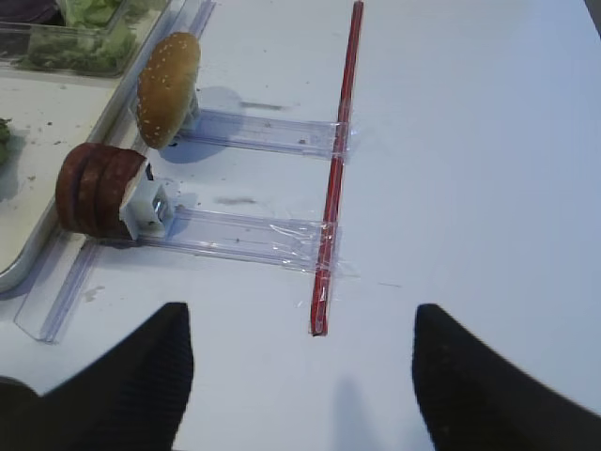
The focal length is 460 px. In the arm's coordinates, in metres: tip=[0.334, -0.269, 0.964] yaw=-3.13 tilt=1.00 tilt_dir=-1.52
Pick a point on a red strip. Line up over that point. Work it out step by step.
Red strip: pixel (320, 300)
Spot straight below the gripper: (316, 446)
Offset right in the picture ≈ 0.005 m
Offset up in the picture ≈ 0.089 m
Picture right, in the arm's axes = (cos(yaw), sin(yaw)) = (cos(-3.13), sin(-3.13)) = (-1.000, -0.012)
Picture up, in the arm's axes = (-sin(yaw), cos(yaw)) = (0.012, -1.000)
Move = offset right * picture right + offset up * picture up = 0.005 * (-1.000, -0.012) + 0.089 * (0.012, -1.000) = (-0.004, -0.089) m
Goal = tip + move = (0.334, -0.269) + (-0.004, -0.089) = (0.330, -0.358) m
Length of the move = sqrt((-0.004)^2 + (-0.089)^2) = 0.089 m
Lined up to begin with (within 0.02 m)? 0.089 >= 0.02, so no
